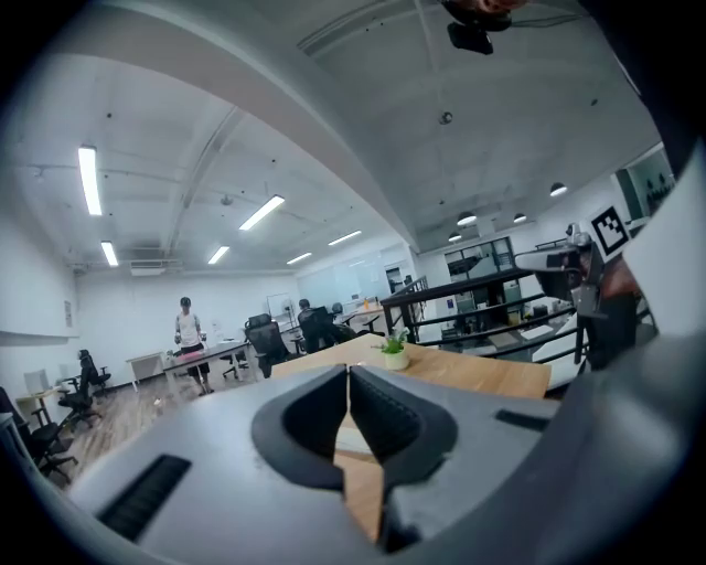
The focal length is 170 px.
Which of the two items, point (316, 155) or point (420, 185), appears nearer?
point (316, 155)

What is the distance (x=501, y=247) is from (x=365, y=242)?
5.291 meters

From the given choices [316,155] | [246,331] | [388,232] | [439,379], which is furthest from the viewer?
[388,232]

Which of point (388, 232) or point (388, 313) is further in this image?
point (388, 232)

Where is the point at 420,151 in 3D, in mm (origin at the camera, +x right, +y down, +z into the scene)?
(1441, -2748, 2817)

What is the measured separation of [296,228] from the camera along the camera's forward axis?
5.117m

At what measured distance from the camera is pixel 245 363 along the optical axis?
3.001 meters

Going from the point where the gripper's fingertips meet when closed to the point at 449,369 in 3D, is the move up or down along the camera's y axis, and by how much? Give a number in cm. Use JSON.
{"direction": "down", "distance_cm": 28.5}

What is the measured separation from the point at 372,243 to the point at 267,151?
4.168 meters

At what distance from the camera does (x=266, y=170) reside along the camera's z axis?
2.526m

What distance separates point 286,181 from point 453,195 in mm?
4915

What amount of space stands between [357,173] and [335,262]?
4.574m

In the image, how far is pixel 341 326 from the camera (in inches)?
80.12

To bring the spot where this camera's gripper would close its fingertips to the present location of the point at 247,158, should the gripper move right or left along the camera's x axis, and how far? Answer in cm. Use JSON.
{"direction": "left", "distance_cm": 173.5}

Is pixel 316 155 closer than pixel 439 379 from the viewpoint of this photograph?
No

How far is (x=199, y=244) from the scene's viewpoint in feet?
12.220

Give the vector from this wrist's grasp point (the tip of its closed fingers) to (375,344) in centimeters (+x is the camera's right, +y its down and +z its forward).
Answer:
(15.0, 37.1, 96.5)

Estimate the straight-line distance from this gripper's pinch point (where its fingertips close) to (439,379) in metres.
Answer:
0.588

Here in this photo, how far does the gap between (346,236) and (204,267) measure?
4.673 m

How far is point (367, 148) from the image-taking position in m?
2.582

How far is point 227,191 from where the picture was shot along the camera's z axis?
2.588 meters

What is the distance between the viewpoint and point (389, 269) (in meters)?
5.402

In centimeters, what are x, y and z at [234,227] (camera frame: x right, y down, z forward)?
(-317.0, -146.5, 381.1)

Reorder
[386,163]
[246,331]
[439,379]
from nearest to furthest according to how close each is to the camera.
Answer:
[439,379] → [246,331] → [386,163]

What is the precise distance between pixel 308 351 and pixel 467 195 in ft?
20.950

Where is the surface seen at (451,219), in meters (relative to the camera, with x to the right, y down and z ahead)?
(3.877, -2.467, 5.688)

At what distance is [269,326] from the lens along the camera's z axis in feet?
7.275
